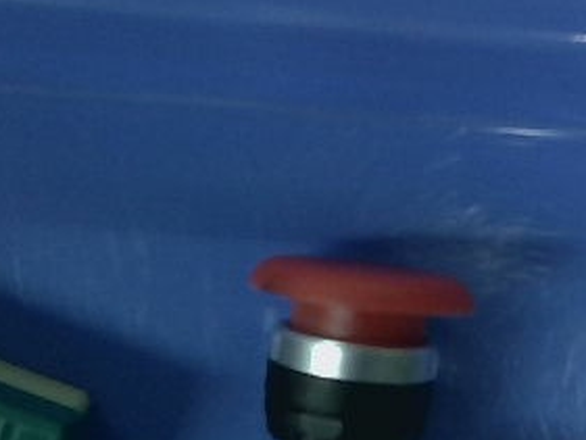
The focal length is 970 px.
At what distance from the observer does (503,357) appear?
189 millimetres

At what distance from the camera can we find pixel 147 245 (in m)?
0.183

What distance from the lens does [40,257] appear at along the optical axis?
18.2 centimetres

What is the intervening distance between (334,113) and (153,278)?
1.82 inches

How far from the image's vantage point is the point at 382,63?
0.563ft

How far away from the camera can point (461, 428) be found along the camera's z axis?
7.43 inches

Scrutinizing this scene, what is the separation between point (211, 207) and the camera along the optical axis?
0.184 meters

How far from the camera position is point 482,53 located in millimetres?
167

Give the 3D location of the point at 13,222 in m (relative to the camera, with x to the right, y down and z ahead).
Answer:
(-0.052, 0.000, 0.181)

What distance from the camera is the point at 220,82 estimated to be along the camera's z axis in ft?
0.593

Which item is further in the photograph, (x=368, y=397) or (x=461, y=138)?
(x=461, y=138)

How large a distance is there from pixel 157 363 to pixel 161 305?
11 millimetres

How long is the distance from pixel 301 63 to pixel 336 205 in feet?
0.094

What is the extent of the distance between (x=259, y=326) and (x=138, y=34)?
0.058 meters

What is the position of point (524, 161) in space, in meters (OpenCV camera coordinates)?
(0.044, -0.011, 0.188)

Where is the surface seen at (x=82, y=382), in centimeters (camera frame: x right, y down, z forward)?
(-4.0, 3.1, 18.3)

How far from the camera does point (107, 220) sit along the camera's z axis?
7.19 inches

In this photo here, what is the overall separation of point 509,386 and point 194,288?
65 millimetres

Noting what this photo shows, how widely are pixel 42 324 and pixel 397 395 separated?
0.070 meters

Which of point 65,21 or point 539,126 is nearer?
point 65,21

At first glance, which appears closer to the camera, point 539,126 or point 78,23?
point 78,23
